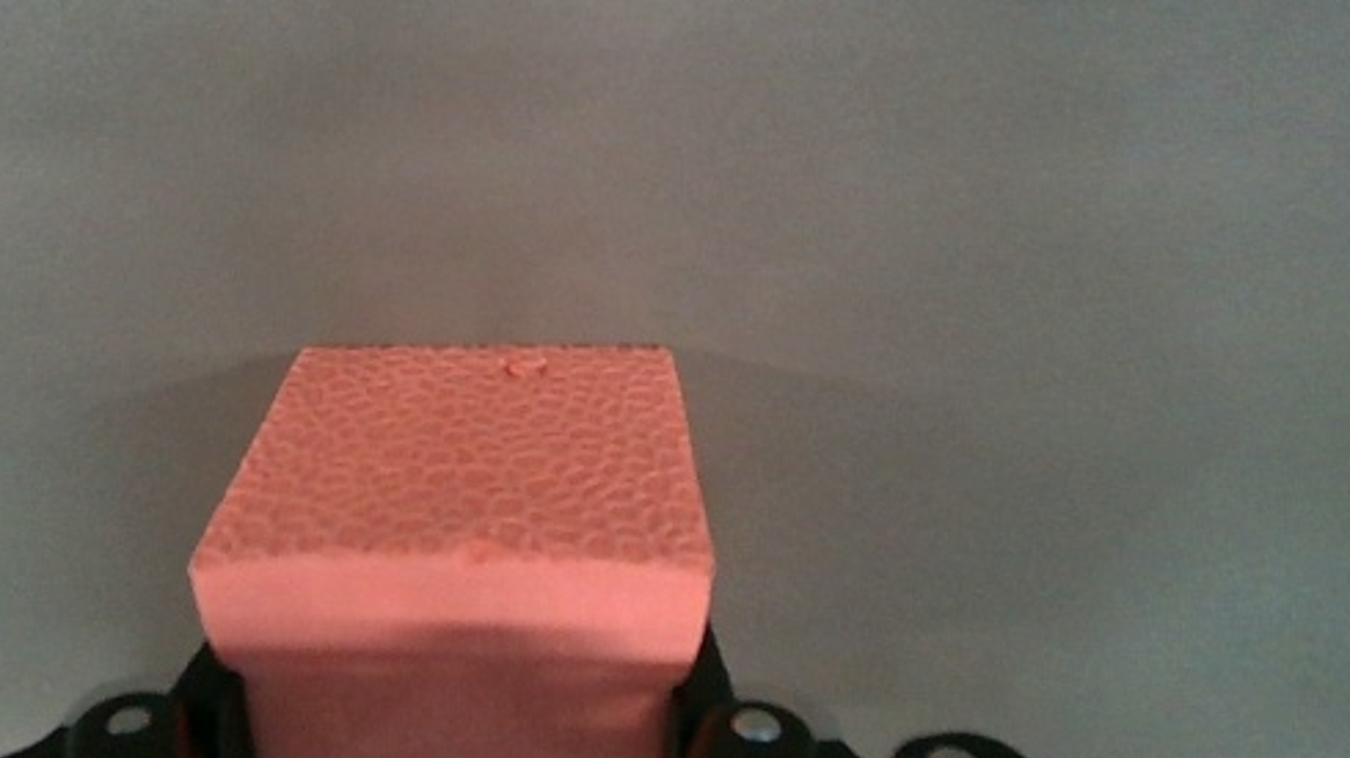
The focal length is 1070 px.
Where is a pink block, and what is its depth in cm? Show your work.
Location: (450, 574)
Endpoints: (205, 627), (701, 627)
Size in the image = 701 - 205 = 496 px
Actual size ≈ 5.8 cm
Distance from the camera = focal length · actual size / size in the image = 1070 · 5.8 / 496 = 12.5 cm
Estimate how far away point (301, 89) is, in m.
0.15
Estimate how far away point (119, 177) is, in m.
0.16
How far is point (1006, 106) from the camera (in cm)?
15.3
